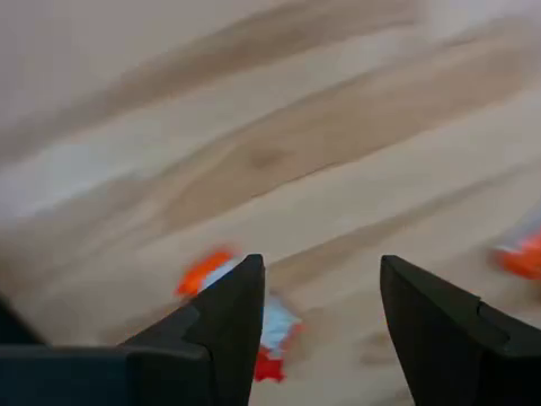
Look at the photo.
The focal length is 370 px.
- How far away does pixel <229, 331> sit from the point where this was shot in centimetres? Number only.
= 7
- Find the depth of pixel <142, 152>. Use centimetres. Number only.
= 20
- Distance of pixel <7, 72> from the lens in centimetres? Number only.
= 18
